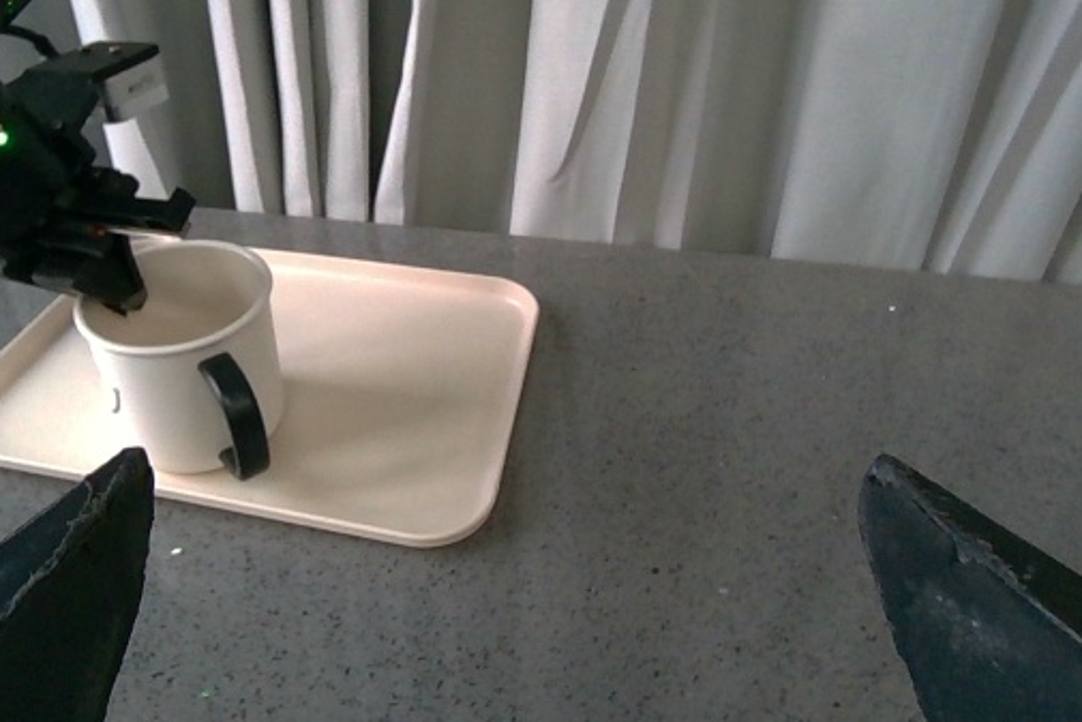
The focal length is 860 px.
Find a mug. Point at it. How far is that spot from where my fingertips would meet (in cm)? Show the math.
Where the fingertips would meet: at (504, 478), depth ≈ 10.0 cm
Mug: at (187, 363), depth ≈ 38.3 cm
Ahead = object depth − fingertip depth = 38.3 − 10.0 = 28.3 cm
Right of the fingertips ≈ -12.0 cm
Down from the fingertips ≈ 1.2 cm
Distance = √(ahead² + right² + down²) = √(28.3² + (-12.0)² + 1.2²) = 30.8 cm
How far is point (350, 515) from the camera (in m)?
0.41
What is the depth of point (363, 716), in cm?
32.4
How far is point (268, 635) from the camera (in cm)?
35.4
